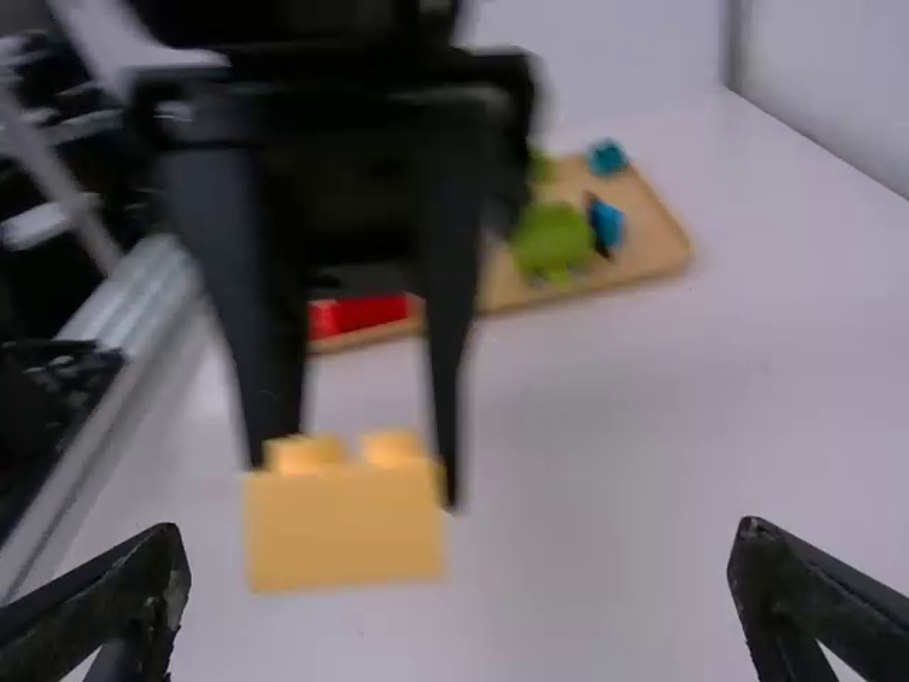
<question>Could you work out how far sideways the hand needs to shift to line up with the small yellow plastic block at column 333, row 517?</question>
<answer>Left 0.9 inches.</answer>
